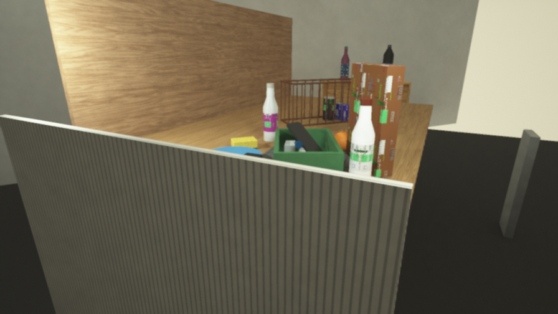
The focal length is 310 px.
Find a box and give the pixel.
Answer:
(344,111)

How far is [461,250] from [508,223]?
41.3 cm

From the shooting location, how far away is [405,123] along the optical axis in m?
1.60

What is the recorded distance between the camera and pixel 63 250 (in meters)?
0.96

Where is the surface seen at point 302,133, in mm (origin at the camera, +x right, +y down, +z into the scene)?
(83, -83, 1070)

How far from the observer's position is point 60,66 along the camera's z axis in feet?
3.37

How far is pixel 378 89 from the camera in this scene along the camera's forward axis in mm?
854

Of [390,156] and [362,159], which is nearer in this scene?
[362,159]

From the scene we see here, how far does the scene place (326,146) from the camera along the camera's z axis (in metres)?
1.15

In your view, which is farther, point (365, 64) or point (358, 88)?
point (358, 88)

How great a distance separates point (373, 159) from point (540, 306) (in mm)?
1378

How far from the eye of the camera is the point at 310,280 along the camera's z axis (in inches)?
21.51

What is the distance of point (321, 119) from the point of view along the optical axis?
1679 mm

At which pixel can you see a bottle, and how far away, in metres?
[270,114], 1.238 metres

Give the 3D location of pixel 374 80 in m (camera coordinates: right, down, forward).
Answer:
(0.269, -0.216, 0.872)

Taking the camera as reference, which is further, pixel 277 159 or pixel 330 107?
pixel 330 107

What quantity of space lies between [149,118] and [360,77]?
91.8 centimetres

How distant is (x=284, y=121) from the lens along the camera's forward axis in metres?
1.60

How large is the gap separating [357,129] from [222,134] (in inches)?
29.02
